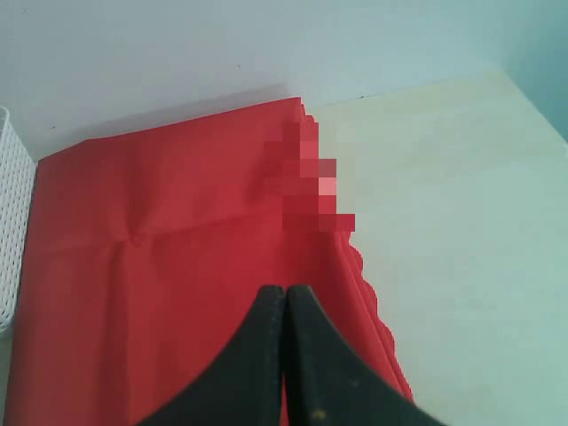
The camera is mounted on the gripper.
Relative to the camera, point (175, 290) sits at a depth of 39.4 centimetres.
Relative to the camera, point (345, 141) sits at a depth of 50.7 centimetres.
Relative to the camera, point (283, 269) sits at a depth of 39.8 centimetres.
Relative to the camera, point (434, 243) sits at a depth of 41.7 centimetres.
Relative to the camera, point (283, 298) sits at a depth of 10.6 centimetres.
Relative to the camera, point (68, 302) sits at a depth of 38.6 centimetres.
